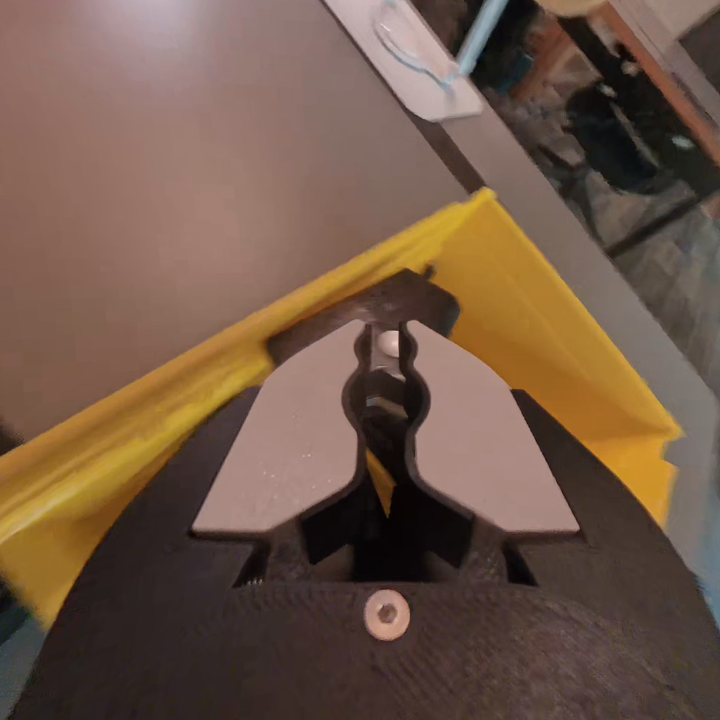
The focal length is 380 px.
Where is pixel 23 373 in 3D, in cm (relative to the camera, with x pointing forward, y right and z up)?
(19.8, -16.1, -0.6)

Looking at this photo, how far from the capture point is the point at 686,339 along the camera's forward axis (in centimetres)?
218.1

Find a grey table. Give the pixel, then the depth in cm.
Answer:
[152, 116], 28.1 cm

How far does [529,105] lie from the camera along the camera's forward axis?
2.381 meters

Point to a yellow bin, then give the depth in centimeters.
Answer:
(523, 328), 27.8 centimeters

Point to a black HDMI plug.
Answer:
[382,413]

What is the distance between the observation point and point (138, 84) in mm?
285

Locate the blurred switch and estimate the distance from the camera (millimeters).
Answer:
(389,301), 186 millimeters

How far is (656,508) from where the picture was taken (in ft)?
0.670

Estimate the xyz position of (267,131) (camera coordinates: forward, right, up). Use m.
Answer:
(0.326, -0.077, 0.193)

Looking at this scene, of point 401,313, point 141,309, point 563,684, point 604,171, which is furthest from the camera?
point 604,171

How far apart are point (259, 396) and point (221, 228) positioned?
21.7cm

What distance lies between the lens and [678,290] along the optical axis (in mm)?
2406

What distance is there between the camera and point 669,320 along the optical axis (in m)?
2.182

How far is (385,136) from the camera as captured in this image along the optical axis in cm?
39.7

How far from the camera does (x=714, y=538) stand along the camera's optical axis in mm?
1574

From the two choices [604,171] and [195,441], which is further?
[604,171]

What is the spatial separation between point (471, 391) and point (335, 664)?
0.062 m

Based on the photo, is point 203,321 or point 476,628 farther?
point 203,321

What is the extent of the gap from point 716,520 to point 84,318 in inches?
93.13

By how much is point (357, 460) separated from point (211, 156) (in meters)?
0.296
